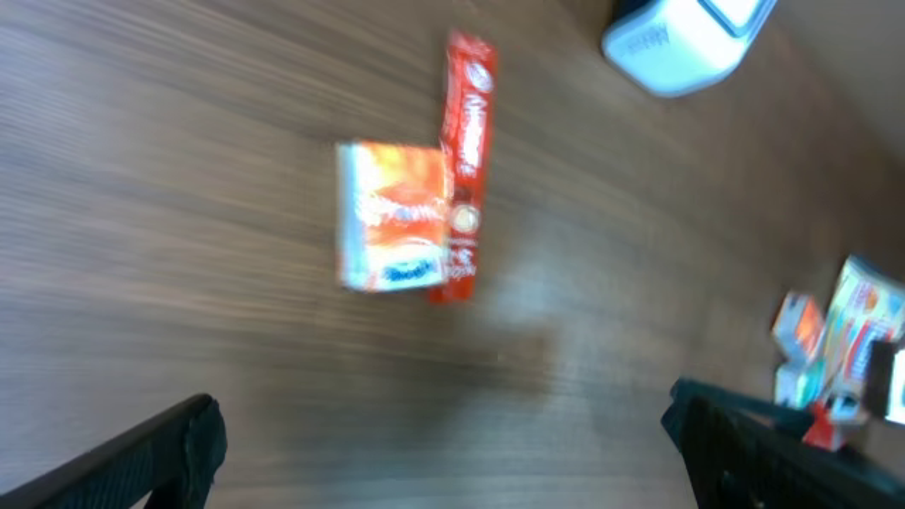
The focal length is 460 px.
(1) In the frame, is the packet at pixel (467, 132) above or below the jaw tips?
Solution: above
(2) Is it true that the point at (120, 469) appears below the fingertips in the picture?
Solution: yes
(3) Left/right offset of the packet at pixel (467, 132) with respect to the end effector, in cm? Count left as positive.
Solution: -0.8
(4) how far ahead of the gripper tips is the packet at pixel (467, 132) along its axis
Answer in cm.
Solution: 20.5
